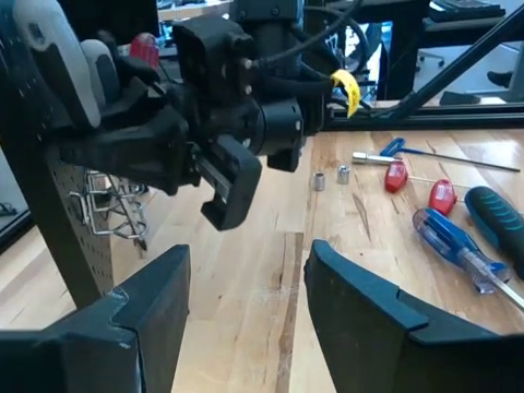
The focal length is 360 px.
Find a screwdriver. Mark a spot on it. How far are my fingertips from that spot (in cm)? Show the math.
Where the fingertips would meet: pixel (251, 261), depth ≈ 11.0 cm
Screwdriver: pixel (450, 240), depth ≈ 33.0 cm
Ahead = object depth - fingertip depth = 33.0 - 11.0 = 22.0 cm
Right of the fingertips ≈ 20.8 cm
Down from the fingertips ≈ 1.9 cm
Total distance = √(ahead² + right² + down²) = √(22.0² + 20.8² + 1.9²) = 30.3 cm
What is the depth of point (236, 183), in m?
0.21
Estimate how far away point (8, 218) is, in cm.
217.5
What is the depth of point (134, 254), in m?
0.40
